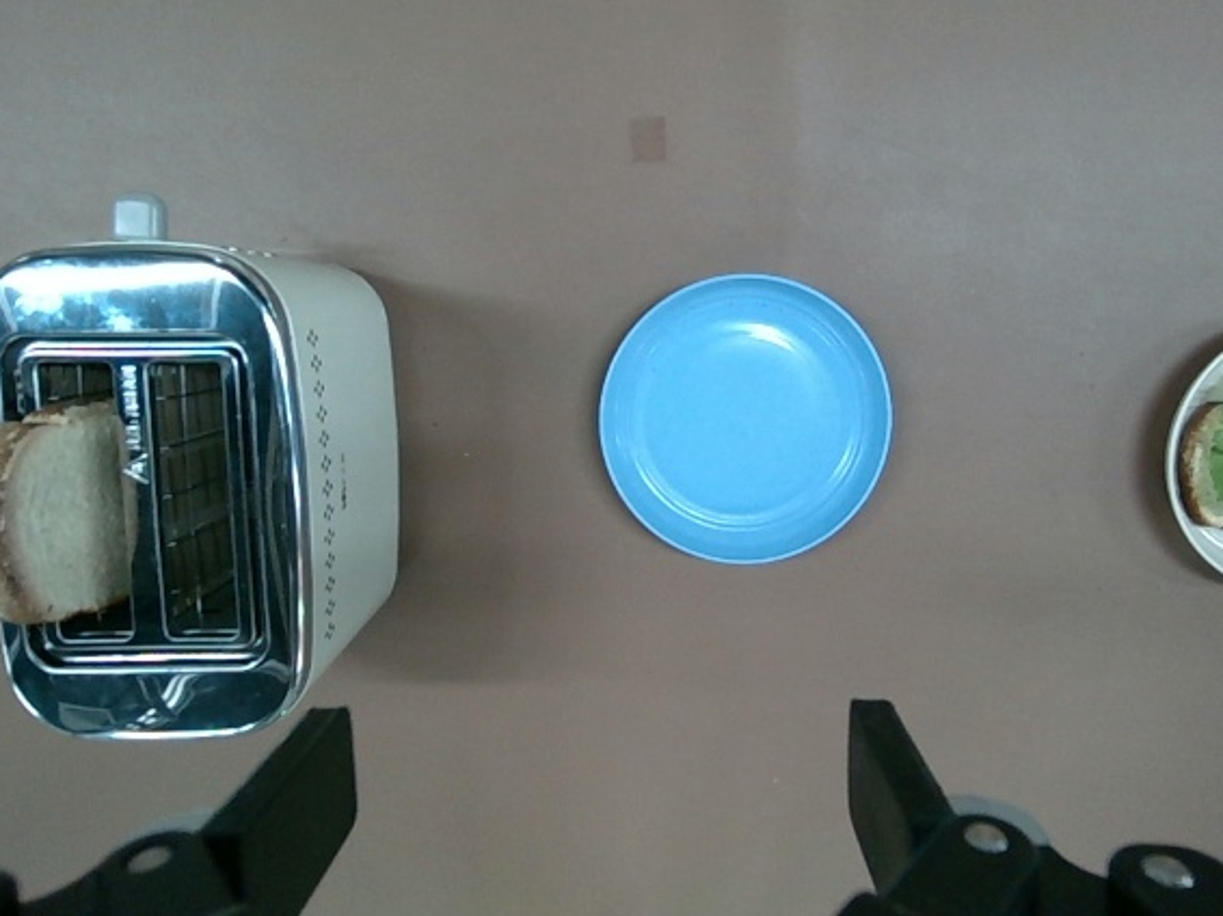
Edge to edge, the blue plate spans 20cm.
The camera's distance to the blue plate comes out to 58cm.
